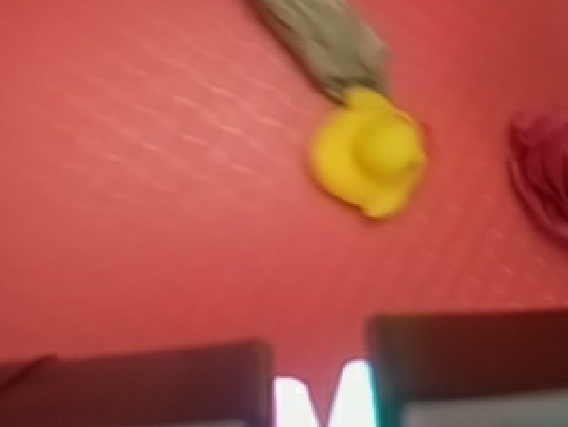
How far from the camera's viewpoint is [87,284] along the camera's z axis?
0.180 meters

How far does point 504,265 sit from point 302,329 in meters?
0.066

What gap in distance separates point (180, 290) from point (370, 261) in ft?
0.185

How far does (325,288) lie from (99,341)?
0.217 feet

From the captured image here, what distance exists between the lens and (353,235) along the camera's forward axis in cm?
18.7

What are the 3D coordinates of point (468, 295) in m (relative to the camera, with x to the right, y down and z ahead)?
(0.057, 0.026, 0.190)

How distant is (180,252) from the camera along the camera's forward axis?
18.2cm

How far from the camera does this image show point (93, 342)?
18.0 centimetres

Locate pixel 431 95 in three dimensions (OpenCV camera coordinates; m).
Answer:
(0.045, -0.036, 0.190)

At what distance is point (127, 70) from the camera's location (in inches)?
7.13

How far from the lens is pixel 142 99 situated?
0.181 meters

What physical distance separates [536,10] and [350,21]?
7.2 cm

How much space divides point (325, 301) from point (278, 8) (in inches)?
3.36

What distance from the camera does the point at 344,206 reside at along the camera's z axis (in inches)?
7.34

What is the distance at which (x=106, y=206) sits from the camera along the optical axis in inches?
7.10

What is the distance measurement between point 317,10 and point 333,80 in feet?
0.066

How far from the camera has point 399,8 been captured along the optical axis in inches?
7.45

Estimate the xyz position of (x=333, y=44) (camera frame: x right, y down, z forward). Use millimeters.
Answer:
(13, -47, 170)
